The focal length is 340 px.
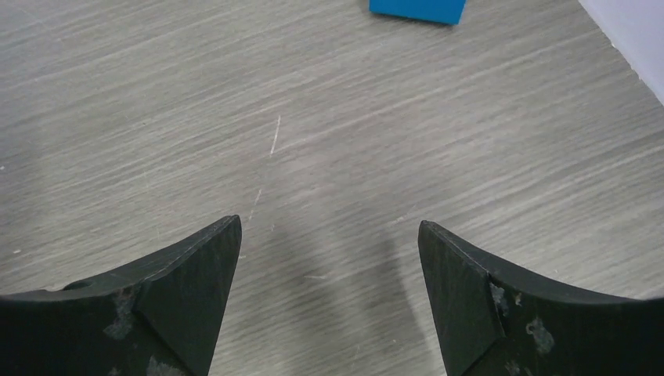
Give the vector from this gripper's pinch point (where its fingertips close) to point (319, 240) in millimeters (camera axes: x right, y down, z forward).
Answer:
(-6, 13, 52)

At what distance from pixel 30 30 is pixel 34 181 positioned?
5.38 inches

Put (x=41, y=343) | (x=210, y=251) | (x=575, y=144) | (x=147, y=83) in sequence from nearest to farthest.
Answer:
(x=41, y=343), (x=210, y=251), (x=575, y=144), (x=147, y=83)

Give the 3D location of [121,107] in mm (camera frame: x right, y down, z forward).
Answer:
(-152, -58, 241)

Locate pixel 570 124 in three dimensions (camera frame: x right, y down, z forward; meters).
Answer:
(0.151, -0.041, 0.214)

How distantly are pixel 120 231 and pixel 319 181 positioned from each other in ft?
0.423

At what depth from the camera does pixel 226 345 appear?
186 millimetres

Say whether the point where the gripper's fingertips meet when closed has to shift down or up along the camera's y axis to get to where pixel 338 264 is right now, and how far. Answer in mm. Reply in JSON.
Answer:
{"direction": "down", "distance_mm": 27}

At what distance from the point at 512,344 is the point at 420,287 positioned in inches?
4.66

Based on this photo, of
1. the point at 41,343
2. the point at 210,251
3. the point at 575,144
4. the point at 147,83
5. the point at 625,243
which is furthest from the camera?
the point at 147,83

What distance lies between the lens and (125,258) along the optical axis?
8.08 inches

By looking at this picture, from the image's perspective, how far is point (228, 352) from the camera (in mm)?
185

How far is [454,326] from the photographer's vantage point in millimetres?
107

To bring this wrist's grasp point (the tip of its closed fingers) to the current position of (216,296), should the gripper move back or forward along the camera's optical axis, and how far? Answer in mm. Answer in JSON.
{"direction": "back", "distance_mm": 27}

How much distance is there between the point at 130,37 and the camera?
0.261 meters

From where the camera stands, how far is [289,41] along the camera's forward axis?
0.249 metres

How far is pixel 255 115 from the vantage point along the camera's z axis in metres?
0.231

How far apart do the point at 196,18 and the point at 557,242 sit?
0.970 ft

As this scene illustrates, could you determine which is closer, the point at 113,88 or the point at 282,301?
the point at 282,301

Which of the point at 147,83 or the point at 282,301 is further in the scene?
the point at 147,83

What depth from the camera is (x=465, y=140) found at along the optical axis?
0.215 meters

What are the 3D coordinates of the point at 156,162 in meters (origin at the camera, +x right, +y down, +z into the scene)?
(-0.118, -0.018, 0.225)

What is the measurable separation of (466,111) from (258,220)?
0.151 meters

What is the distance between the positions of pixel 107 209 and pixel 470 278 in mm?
221

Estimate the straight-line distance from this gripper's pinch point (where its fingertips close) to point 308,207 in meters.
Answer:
0.060

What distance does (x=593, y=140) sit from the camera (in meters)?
0.209

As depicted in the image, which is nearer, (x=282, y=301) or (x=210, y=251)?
(x=210, y=251)
